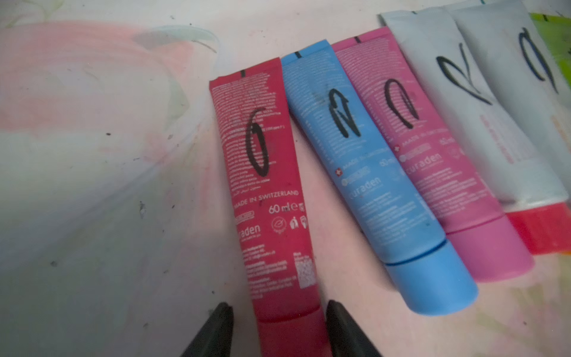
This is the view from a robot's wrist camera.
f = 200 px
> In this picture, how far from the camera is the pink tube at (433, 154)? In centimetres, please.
approximately 9.8 cm
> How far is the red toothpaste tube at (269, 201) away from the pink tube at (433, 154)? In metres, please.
approximately 0.083 m
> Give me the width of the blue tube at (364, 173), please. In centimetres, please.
approximately 3.1 cm
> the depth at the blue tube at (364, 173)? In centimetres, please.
approximately 9.6 cm
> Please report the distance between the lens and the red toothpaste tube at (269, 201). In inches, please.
approximately 3.5 in
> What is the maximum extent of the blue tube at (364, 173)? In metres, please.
approximately 0.148 m
